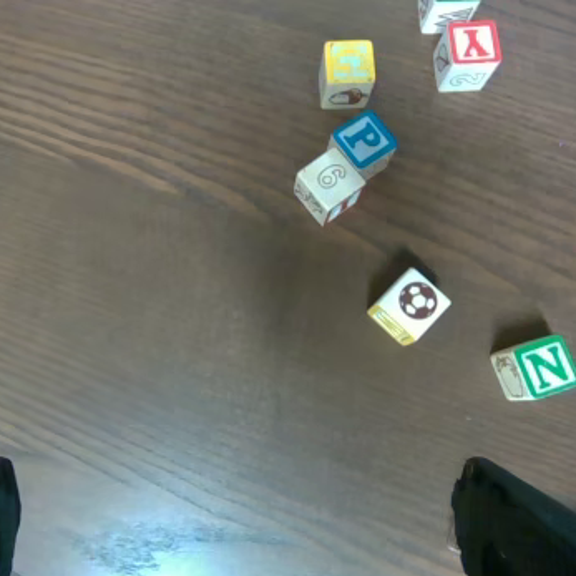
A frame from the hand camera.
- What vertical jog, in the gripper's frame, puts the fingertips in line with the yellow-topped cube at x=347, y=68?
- up 5.4 cm
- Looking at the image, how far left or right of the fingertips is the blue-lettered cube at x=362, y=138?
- right 8.0 cm
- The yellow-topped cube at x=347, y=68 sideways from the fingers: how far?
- right 7.3 cm
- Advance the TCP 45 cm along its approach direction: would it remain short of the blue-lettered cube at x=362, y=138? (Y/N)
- N
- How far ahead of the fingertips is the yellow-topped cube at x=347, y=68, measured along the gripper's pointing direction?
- approx. 29.4 cm
